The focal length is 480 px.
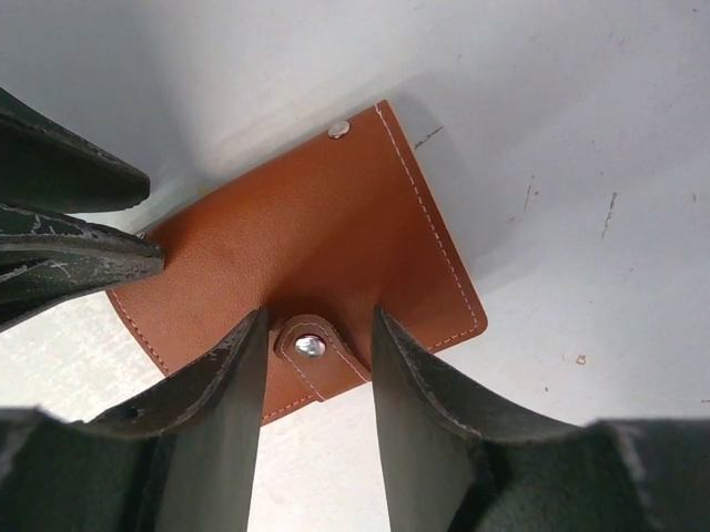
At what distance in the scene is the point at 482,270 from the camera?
171 millimetres

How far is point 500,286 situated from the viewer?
173 millimetres

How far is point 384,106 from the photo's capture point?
0.433 ft

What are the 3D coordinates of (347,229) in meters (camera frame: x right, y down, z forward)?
(-0.002, -0.011, 0.142)

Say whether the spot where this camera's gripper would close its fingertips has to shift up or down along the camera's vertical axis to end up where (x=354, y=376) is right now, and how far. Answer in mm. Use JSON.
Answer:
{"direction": "down", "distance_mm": 20}

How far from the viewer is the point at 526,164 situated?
157 millimetres

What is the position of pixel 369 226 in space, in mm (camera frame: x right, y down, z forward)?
(4, -12, 141)

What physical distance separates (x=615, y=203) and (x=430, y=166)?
6.3cm

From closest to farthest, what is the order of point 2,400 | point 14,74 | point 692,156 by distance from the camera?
point 14,74 < point 692,156 < point 2,400

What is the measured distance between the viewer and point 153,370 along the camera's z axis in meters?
0.182

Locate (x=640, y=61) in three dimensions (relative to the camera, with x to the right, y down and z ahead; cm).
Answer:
(8.4, -6.1, 14.6)

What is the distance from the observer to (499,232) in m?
0.166

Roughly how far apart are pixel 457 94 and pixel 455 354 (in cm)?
9.3

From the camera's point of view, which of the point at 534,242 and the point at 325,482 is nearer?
the point at 534,242

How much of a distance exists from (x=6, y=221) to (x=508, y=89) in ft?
0.452

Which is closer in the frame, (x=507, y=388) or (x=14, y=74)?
(x=14, y=74)

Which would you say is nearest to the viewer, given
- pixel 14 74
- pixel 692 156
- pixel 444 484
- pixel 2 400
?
pixel 444 484

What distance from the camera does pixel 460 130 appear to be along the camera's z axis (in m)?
0.152

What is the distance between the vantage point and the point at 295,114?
147mm

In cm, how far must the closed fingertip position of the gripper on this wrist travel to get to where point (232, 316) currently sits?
2.8

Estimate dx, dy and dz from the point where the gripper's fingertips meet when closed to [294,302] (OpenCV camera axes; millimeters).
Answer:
(-8, -6, 1)

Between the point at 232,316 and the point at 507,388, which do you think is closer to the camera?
the point at 232,316

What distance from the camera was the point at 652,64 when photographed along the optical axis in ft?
0.482

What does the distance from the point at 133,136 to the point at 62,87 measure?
0.082 ft

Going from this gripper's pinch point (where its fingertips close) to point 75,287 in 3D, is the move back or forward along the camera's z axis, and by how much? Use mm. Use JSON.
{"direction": "back", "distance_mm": 21}

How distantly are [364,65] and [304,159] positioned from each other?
34 millimetres

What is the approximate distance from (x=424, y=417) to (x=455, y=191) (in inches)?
3.94
